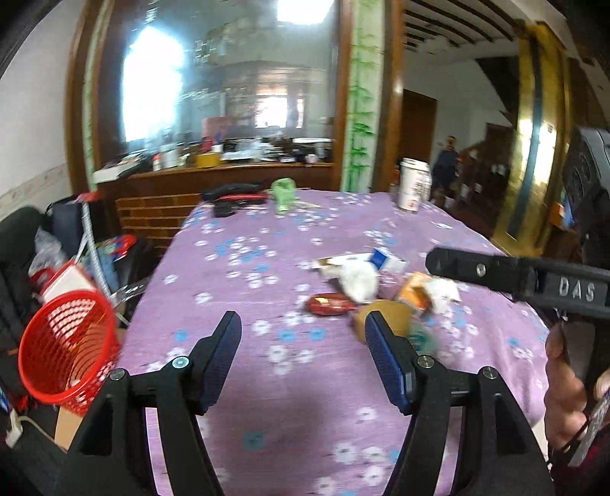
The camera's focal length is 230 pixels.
Operator: The red wrapper stays put; to reach it, must the paper cup move farther from the camera or closer to it?
[A] farther [B] closer
Robot: [B] closer
Operator: Is the red wrapper less than 7 cm wide from edge to edge?
[A] Yes [B] No
Robot: [A] Yes
Operator: When the paper cup is moved to the white crumpled bag seen at (x=356, y=282), is the motion up or down in the image?
[A] down [B] up
Robot: [A] down
Operator: Image question: is the paper cup up or down from the yellow round lid?
[A] up [B] down
Robot: [A] up
Operator: The white crumpled bag seen at (x=356, y=282) is fixed. To meet it, should the paper cup go farther from the camera or closer to the camera? Select one of those two.
[A] farther [B] closer
Robot: [B] closer
Operator: camera-relative depth of the yellow round lid versus the paper cup: farther or closer?
[A] farther [B] closer
Robot: [B] closer
Operator: i want the red wrapper seen at (x=329, y=304) where the blue-white box seen at (x=384, y=260) is. how far left/right, up/down and forward/back in camera terms?
[A] 10.0 cm left, 5.6 cm down, 7.3 cm forward [B] 10.0 cm left, 5.6 cm up, 7.3 cm forward [C] 10.0 cm right, 5.6 cm up, 7.3 cm forward [D] 10.0 cm right, 5.6 cm down, 7.3 cm forward
Robot: [C] 10.0 cm right, 5.6 cm up, 7.3 cm forward
